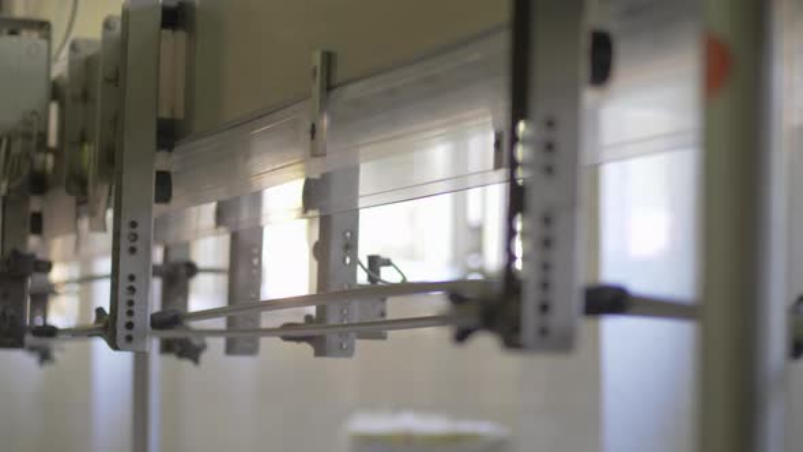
Operator: Find which of the horizontal metal bar near (320, 328) and the black rubber cap near (600, 57) lies farther from the camera.
Robot: The horizontal metal bar
Operator: Please tell me the depth of pixel (531, 323) as seen from the camera.
Robot: 1.23 m
Operator: Does the perforated metal bracket near (335, 256) sit beyond the 1 m mark from the camera?
Robot: Yep
Operator: Depth estimate for pixel (268, 180), please.
Robot: 1.79 m
Operator: am i right that pixel (511, 293) is further from camera than pixel (354, 52)
Robot: Nope
Operator: what is distance between the perforated metal bracket near (335, 256) and the horizontal metal bar near (320, 328)
Robot: 0.16 m
